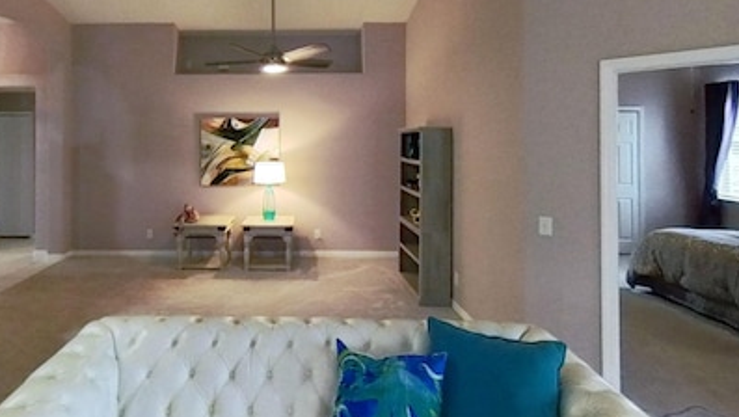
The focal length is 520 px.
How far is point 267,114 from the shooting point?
7.09 metres

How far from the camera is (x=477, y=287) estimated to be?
4578 mm

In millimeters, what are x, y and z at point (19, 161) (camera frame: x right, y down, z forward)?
(-5977, -795, 7950)

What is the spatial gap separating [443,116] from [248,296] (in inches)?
108

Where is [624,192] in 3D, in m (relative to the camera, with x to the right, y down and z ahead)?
(3.43, -0.25, 7.75)

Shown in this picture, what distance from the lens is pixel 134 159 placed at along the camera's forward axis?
271 inches

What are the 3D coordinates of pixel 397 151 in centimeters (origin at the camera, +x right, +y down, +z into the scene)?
(35, -82, 738)

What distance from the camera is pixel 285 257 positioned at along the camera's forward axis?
276 inches

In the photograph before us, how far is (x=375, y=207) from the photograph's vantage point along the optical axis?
7.43 meters

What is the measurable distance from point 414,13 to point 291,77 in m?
1.85

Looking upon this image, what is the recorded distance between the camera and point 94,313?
4.56 metres

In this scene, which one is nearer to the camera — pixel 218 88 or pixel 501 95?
pixel 501 95

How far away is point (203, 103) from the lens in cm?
693

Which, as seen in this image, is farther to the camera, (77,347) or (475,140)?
(475,140)

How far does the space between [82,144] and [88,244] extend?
56.7 inches

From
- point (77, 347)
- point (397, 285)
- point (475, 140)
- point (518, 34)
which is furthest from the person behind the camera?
point (397, 285)

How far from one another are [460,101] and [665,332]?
2528mm

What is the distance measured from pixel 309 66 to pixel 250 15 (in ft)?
7.86

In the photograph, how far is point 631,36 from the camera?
327 cm

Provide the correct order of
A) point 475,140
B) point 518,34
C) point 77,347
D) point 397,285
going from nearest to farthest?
point 77,347, point 518,34, point 475,140, point 397,285

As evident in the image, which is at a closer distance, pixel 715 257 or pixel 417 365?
pixel 417 365

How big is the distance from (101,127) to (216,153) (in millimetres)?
1696

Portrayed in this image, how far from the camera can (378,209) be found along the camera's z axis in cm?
743
